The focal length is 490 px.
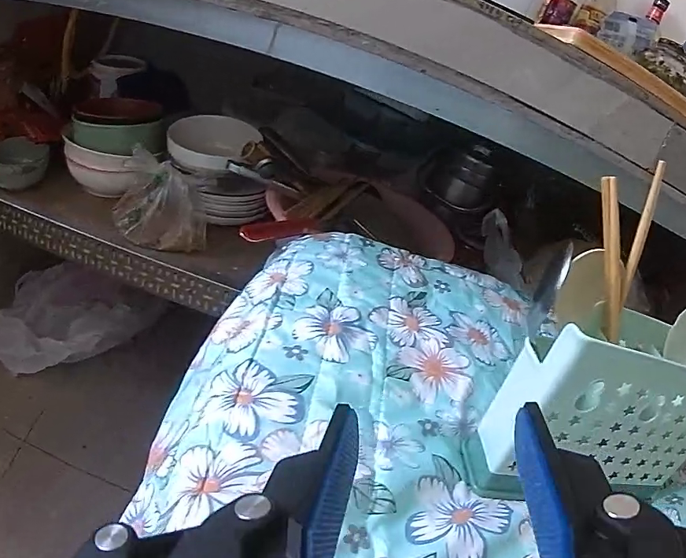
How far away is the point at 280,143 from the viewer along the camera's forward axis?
754 mm

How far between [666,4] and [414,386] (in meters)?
0.918

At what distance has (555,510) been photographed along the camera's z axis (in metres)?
0.074

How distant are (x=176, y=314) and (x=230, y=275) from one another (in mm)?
457

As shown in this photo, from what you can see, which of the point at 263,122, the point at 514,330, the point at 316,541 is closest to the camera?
the point at 316,541

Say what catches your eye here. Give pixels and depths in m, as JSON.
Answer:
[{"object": "mint-green perforated utensil holder", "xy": [601, 412], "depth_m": 0.268}]

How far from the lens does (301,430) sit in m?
0.303

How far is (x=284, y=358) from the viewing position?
0.357m

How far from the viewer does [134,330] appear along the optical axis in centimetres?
92.1

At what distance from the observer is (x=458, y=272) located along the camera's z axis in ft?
1.694

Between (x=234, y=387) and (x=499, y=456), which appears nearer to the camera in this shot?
(x=499, y=456)

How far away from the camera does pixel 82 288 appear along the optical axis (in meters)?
0.910

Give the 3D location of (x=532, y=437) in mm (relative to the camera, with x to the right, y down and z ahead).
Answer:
(41, 36, 98)

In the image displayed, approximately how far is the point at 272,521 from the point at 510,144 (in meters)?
0.442

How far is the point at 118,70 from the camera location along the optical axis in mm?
839

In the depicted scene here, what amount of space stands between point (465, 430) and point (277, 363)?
5.93 inches

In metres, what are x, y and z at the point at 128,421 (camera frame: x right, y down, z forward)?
(-0.398, 0.247, 0.789)

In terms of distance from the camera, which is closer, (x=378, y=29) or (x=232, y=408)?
(x=232, y=408)
